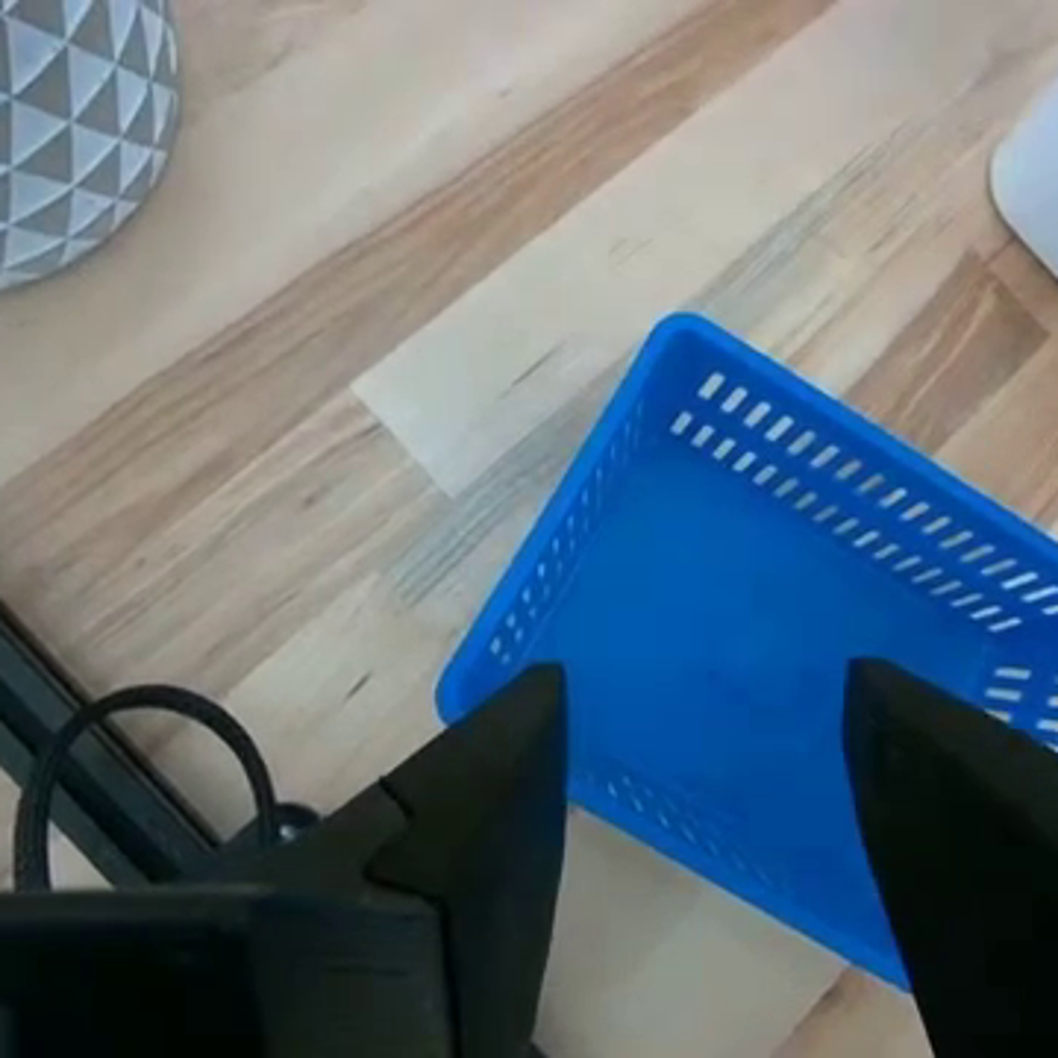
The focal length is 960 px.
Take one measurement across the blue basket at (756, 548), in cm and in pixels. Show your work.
Real size ≈ 11.3 cm
Edge pixels: (686, 865), (934, 466)
Size in pixels = √((934 - 686)² + (865 - 466)²) = 470 px
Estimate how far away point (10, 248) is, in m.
0.232
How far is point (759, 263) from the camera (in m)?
0.299
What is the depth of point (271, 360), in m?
0.267
